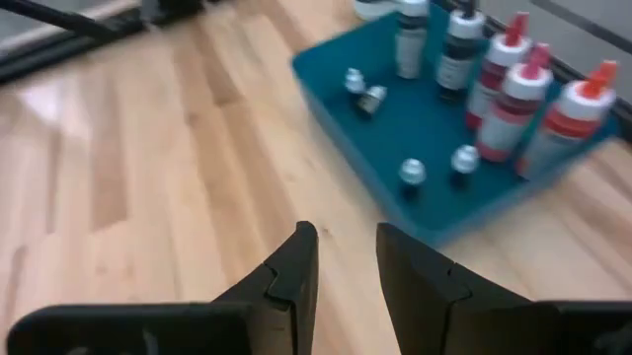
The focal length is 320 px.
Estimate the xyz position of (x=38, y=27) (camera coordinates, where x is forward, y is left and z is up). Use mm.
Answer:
(634, 554, 303)

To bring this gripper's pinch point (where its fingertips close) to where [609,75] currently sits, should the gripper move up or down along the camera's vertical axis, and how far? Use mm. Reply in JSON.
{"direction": "up", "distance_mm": 88}

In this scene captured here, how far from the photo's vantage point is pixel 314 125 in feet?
1.284

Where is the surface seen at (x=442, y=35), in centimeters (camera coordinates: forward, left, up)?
(38.6, -15.2, 17.3)

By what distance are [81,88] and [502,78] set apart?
602 millimetres

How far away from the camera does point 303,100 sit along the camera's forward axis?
1.378 feet

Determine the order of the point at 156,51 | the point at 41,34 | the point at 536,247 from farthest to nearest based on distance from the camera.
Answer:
the point at 41,34 > the point at 156,51 > the point at 536,247

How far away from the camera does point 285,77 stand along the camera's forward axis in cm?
45.2

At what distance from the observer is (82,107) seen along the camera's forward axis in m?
0.491

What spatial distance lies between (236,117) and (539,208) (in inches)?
13.83

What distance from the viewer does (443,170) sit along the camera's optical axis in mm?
329

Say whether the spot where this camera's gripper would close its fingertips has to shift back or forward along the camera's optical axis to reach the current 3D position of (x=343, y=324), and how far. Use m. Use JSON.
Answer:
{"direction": "forward", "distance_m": 0.156}

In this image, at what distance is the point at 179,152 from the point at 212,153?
4.7cm

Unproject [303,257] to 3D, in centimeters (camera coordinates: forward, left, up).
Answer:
(7.9, 0.3, -1.9)

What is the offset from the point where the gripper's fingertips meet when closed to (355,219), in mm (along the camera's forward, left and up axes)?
(206, -27, -21)

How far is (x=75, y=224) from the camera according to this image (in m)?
0.364

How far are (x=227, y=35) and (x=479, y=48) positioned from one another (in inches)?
15.52

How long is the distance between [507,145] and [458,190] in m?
0.061

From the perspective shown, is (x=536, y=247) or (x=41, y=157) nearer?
(x=536, y=247)

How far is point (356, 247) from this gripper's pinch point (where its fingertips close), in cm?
19.8

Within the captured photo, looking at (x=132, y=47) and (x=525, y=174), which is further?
(x=132, y=47)

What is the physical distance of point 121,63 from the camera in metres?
0.543

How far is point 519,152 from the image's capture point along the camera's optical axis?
321 millimetres

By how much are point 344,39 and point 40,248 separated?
41.7cm

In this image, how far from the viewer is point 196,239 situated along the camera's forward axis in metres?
0.329

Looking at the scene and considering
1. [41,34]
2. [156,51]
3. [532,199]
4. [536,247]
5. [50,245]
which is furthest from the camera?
[41,34]

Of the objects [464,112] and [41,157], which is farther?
[41,157]
